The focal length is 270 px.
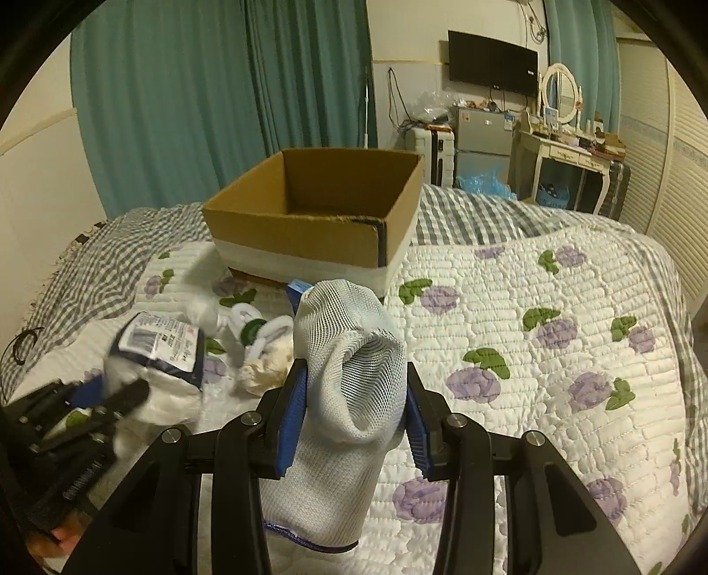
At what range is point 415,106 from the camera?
5.103ft

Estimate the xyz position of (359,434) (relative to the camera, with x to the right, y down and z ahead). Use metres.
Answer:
(0.002, 0.047, 0.086)

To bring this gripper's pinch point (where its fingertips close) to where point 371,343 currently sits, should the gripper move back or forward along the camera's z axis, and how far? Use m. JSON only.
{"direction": "back", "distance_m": 0.025}

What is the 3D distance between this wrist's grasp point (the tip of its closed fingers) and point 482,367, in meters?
0.151

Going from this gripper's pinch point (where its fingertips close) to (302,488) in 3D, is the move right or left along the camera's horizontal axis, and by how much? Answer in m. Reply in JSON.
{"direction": "left", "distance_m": 0.021}

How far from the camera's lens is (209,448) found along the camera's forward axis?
6.1 cm

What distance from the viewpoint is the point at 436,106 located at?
54.41 inches

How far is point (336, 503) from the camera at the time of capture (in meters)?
0.087

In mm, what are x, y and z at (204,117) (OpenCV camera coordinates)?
(-833, -1001, 1106)

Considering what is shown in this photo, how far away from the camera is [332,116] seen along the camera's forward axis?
5.680ft

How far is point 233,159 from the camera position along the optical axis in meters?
1.487

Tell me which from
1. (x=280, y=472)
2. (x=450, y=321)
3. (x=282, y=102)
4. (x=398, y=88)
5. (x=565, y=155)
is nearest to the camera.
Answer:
(x=280, y=472)

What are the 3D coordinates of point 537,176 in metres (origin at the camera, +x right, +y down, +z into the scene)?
(1.240, -0.814, 1.399)

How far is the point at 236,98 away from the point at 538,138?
2.014 m

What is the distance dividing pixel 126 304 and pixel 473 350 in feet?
1.620

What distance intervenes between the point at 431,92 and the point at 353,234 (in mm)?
1965

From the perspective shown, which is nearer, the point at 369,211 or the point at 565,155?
the point at 369,211

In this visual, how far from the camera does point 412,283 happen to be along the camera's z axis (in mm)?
313

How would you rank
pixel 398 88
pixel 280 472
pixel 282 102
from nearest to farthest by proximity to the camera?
pixel 280 472
pixel 398 88
pixel 282 102

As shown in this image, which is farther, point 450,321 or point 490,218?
point 490,218

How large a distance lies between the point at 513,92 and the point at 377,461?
2.299 meters

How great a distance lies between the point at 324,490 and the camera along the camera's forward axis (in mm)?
88

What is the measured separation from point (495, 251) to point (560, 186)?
2054 millimetres

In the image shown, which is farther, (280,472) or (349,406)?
(349,406)

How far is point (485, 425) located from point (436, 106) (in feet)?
6.023

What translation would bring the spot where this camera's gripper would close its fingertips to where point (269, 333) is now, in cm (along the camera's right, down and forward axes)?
(-7.6, -0.4, 10.5)

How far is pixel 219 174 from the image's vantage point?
1.366 metres
